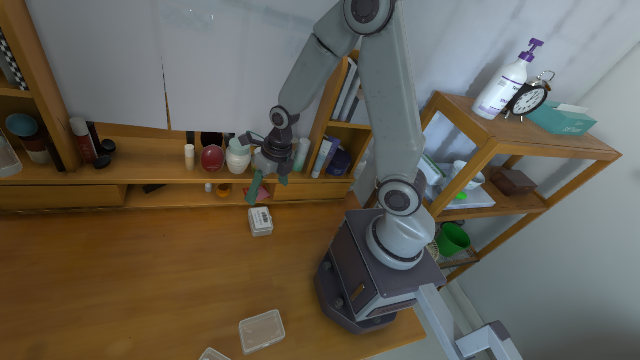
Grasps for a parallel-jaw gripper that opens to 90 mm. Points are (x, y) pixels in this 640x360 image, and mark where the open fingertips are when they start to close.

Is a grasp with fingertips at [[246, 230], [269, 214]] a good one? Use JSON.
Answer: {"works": true}

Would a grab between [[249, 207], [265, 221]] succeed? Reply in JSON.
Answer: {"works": false, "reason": "finger_hits_object"}

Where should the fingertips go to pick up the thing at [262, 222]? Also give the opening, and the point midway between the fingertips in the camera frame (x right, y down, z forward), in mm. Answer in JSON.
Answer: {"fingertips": [[245, 223], [272, 220]], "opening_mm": 79, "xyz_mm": [-176, 121, 757]}

